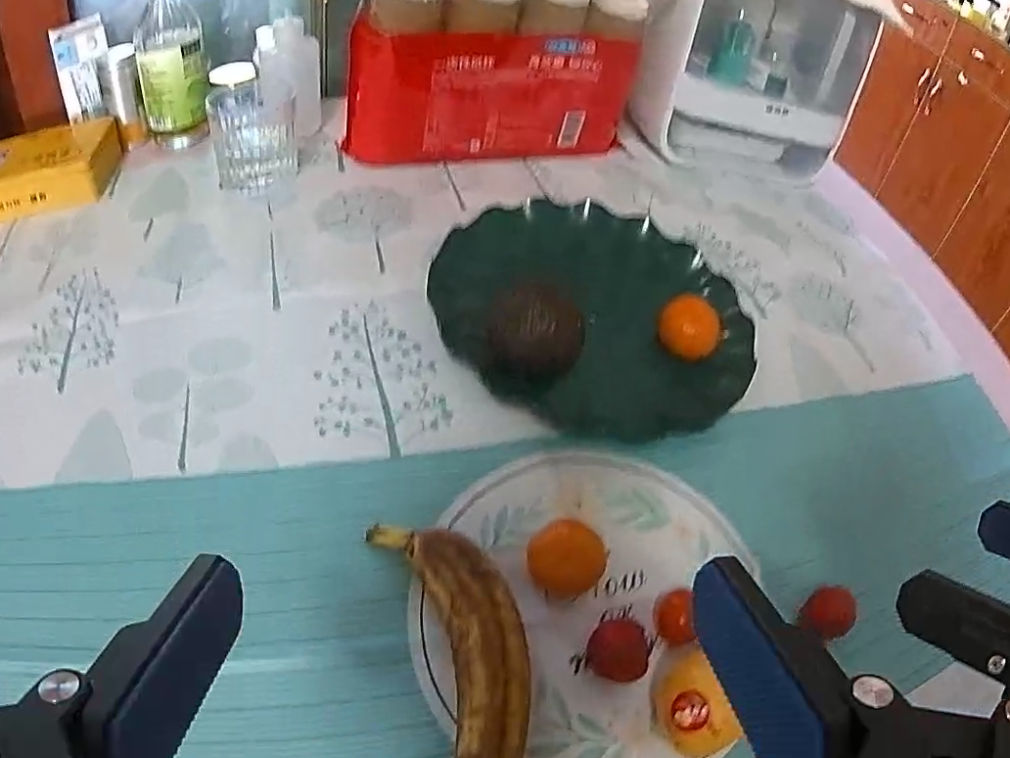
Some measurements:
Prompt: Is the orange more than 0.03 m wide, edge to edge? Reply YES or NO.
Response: YES

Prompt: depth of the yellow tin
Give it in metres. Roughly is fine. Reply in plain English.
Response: That's 0.45 m.

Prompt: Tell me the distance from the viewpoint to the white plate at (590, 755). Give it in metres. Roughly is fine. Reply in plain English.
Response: Maybe 0.25 m.

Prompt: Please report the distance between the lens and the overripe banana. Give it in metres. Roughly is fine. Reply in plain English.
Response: About 0.25 m from the camera.

